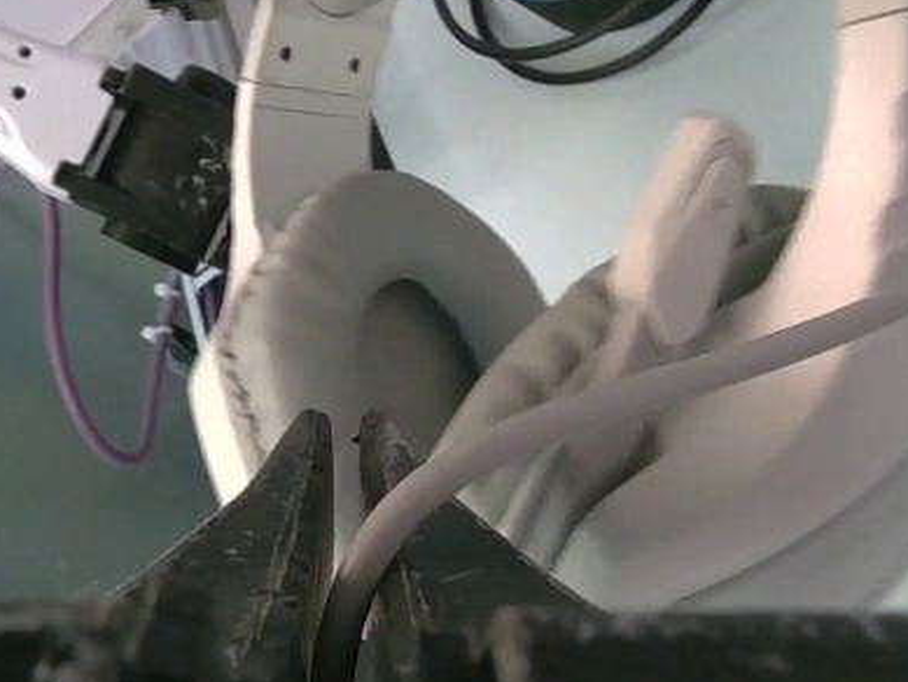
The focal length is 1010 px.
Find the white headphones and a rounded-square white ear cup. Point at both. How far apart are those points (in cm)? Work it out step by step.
White headphones: pixel (687, 507), depth ≈ 14.2 cm
Rounded-square white ear cup: pixel (386, 297), depth ≈ 23.7 cm
Difference in the image plane ≈ 5.0 cm
Depth difference = 23.7 - 14.2 = 9.5 cm
Distance = sqrt(difference in the image plane^2 + depth difference^2) = sqrt(5.0^2 + 9.5^2) = 10.7 cm
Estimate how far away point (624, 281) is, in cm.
14.0
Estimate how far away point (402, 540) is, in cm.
9.3
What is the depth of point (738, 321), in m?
0.139
